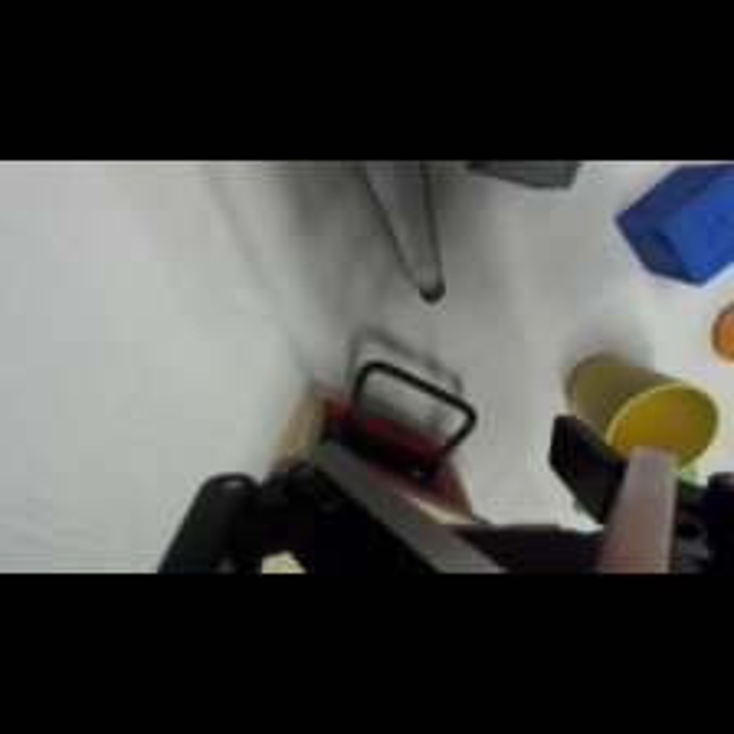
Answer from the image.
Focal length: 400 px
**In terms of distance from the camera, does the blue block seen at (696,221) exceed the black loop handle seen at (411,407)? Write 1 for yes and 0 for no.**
0

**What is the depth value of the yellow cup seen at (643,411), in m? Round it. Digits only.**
0.36

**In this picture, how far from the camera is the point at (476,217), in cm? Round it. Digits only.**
31

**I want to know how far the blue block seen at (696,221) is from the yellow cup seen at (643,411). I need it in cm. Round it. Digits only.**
17

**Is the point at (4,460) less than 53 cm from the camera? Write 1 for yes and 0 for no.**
1

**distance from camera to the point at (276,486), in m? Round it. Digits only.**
0.11

